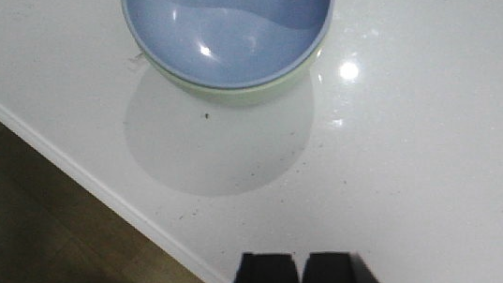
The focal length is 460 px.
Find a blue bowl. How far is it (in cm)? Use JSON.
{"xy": [227, 19], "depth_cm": 35.9}
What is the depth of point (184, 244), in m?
0.312
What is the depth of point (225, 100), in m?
0.307
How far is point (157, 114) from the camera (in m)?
0.347
